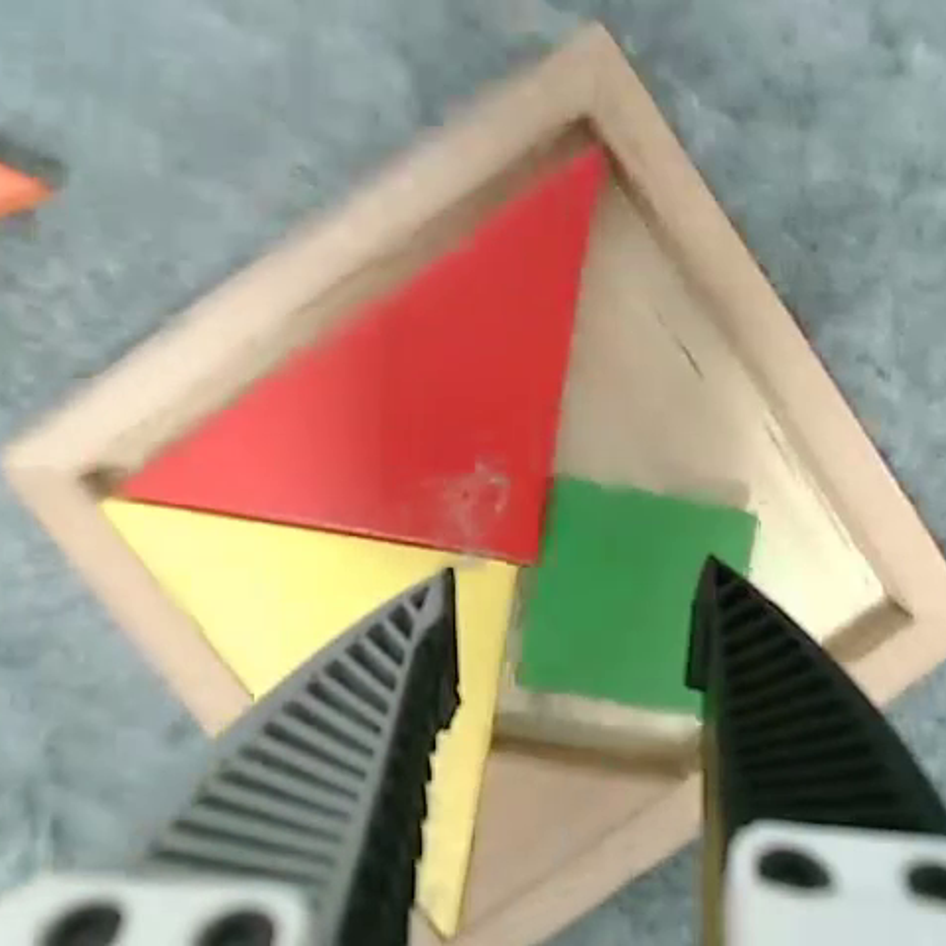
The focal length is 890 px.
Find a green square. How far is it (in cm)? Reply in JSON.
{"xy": [606, 609], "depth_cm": 15.8}
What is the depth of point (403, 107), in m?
0.155
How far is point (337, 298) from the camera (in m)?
0.151
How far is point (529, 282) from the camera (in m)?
0.150
